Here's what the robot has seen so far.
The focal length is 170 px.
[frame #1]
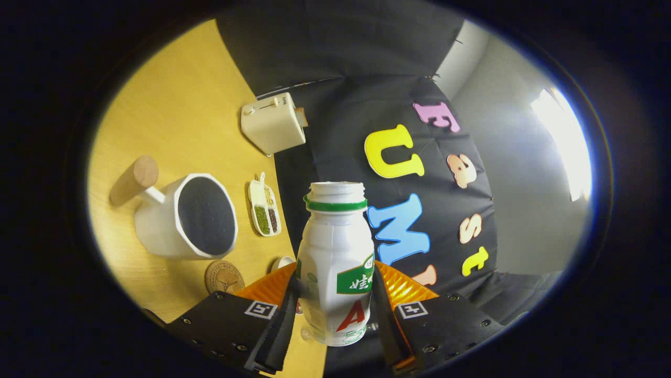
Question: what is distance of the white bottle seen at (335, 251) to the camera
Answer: Approximately 0.094 m.

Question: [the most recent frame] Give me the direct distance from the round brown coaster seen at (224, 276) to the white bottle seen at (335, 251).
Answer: Approximately 0.253 m.

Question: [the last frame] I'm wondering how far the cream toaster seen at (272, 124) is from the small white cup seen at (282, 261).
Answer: Approximately 0.504 m.

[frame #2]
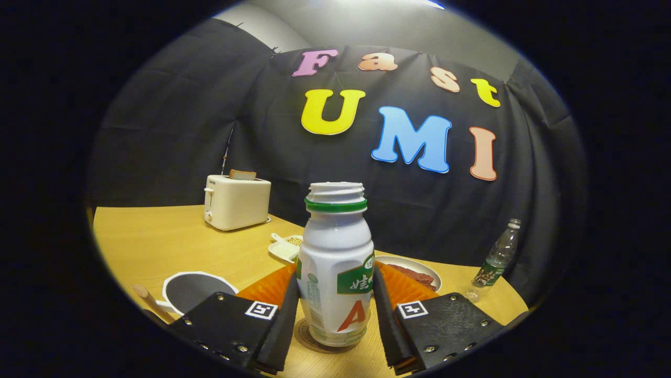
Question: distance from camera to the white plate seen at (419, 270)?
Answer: Approximately 0.346 m.

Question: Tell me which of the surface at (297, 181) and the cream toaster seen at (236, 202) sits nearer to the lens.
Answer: The cream toaster seen at (236, 202).

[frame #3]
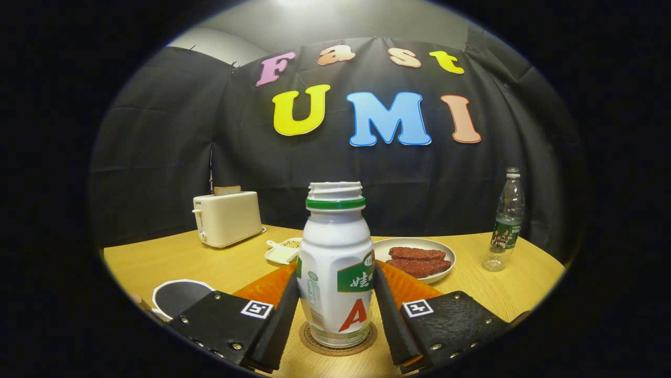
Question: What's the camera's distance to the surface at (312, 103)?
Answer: Approximately 0.753 m.

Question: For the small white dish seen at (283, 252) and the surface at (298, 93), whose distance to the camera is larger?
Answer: The surface at (298, 93).

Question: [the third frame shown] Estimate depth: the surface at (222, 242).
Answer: Approximately 0.393 m.

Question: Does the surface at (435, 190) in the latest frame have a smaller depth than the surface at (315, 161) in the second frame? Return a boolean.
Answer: True

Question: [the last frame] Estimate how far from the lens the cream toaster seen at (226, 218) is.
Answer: Approximately 0.425 m.

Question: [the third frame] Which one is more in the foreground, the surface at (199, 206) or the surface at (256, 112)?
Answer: The surface at (199, 206).

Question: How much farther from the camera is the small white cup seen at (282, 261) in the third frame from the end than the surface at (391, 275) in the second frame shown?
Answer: 0.305 m.

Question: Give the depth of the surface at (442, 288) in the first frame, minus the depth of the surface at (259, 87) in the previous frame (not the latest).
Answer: -0.265 m.

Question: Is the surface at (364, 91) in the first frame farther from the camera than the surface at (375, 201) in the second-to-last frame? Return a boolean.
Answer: True

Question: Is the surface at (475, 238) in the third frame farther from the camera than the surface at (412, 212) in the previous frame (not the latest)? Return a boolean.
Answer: False

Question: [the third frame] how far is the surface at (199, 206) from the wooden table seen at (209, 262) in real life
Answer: Approximately 0.198 m.

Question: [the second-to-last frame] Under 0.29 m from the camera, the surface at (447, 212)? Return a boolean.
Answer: False

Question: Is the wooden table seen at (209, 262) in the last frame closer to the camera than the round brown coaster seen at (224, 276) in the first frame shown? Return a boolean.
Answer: False

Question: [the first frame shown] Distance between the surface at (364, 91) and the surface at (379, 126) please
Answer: Approximately 0.406 m.

